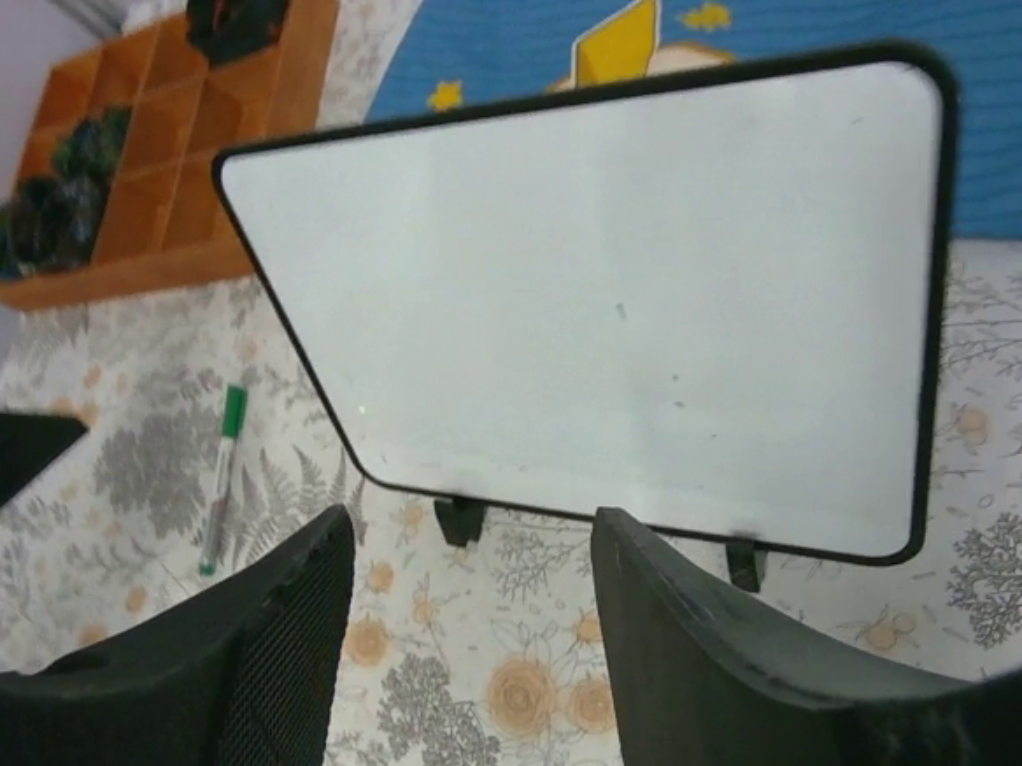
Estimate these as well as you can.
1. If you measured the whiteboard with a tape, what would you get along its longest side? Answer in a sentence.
The real-world length of the whiteboard comes to approximately 0.29 metres.
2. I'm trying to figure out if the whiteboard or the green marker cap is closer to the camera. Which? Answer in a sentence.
Of the whiteboard and the green marker cap, the camera is closer to the whiteboard.
